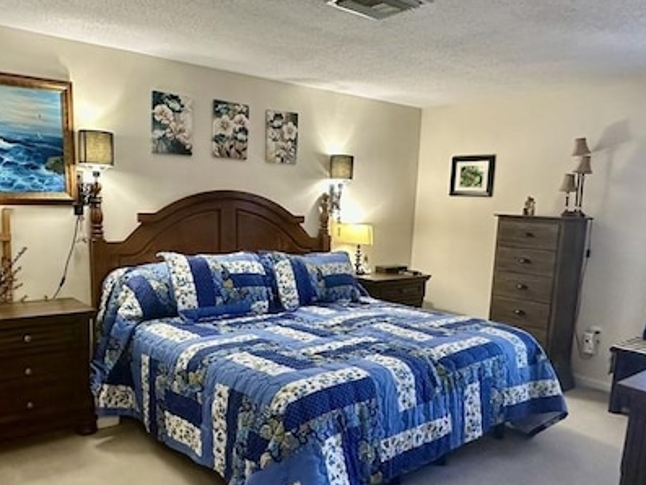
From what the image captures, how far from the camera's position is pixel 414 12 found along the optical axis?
284 cm

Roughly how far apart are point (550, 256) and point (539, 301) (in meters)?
0.36

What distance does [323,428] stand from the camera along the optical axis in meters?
2.18

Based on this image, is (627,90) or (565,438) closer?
(565,438)

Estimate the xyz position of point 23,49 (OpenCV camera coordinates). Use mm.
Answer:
(-1764, -1123, 3378)

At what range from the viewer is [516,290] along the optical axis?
4398 millimetres

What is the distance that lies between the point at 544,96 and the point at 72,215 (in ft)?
12.3

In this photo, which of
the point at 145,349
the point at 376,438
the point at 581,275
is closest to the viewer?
the point at 376,438

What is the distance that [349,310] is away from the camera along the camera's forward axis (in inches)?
150

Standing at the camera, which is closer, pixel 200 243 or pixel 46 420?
pixel 46 420

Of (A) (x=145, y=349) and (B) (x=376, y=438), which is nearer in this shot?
(B) (x=376, y=438)

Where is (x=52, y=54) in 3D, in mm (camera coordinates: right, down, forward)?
(-1644, -1130, 3487)

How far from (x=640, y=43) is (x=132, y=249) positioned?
10.9ft

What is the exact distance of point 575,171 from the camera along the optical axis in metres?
4.26

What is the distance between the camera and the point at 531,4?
8.82 ft

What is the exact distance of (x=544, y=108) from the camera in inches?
186

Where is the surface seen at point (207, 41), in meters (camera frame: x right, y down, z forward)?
(-0.70, -1.20, 3.47)

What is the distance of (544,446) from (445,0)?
250 centimetres

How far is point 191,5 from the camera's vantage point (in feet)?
9.35

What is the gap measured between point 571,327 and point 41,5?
4142 millimetres

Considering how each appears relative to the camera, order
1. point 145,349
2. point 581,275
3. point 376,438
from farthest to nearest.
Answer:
point 581,275
point 145,349
point 376,438

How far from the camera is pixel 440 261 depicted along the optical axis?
5.49 meters

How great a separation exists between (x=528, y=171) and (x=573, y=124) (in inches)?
19.7
